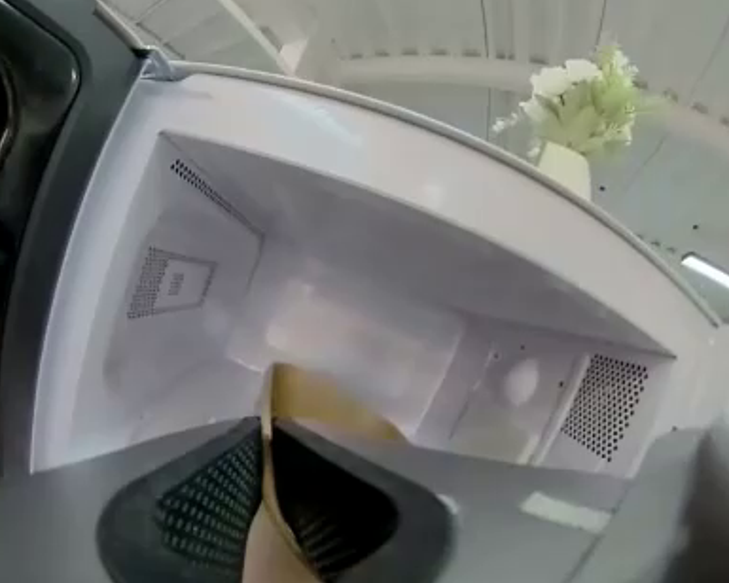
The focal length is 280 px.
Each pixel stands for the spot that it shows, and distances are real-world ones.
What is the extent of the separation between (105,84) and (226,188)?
100mm

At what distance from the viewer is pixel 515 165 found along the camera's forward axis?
104 mm

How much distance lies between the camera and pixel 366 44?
1913 millimetres

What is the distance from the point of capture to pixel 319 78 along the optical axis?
2.10 metres

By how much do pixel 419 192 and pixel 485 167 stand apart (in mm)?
28

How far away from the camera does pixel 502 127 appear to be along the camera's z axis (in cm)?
41.1

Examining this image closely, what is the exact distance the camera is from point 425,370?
37.9cm

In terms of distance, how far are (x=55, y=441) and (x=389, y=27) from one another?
8.533 feet

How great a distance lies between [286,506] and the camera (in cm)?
9.3

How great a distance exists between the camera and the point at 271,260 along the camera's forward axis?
337 mm

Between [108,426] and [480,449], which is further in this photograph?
[480,449]

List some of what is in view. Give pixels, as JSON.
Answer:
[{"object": "tan container", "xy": [319, 404]}]

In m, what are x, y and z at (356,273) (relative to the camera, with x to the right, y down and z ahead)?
(-0.009, -0.022, 0.362)

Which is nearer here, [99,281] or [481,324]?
[99,281]

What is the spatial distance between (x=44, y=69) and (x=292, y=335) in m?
0.35

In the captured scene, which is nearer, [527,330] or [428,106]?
[527,330]

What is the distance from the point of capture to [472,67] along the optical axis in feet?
5.80

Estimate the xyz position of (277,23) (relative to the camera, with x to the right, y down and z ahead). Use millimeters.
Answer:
(-469, -1927, 1522)
